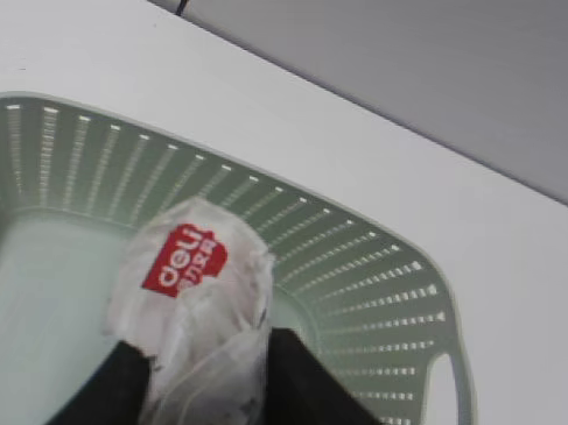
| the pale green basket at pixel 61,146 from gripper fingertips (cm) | 13.1 |
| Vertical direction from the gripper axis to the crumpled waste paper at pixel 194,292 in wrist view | up |
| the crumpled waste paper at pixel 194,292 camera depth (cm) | 10.9 |
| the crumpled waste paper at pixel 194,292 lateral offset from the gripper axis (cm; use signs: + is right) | -0.3 |
